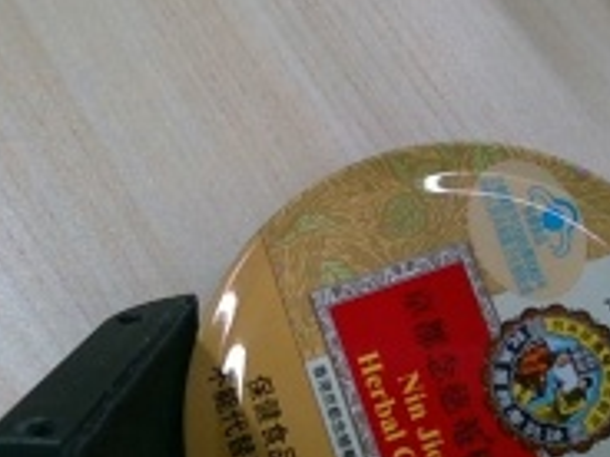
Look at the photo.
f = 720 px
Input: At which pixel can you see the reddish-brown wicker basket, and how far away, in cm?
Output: I can't spot any reddish-brown wicker basket.
